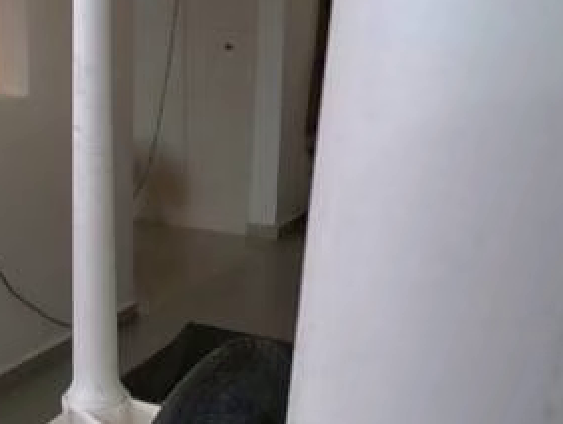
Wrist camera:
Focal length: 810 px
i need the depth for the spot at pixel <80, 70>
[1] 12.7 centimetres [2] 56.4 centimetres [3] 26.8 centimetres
[2]
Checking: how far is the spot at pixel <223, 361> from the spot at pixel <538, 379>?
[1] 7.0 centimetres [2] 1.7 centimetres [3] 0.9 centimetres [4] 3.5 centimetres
[4]
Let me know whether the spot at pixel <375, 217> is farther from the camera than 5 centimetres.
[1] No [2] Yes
[2]
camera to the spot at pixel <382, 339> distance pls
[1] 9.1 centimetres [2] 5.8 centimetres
[2]
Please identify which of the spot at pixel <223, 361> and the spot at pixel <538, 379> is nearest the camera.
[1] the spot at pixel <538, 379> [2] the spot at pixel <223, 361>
[1]
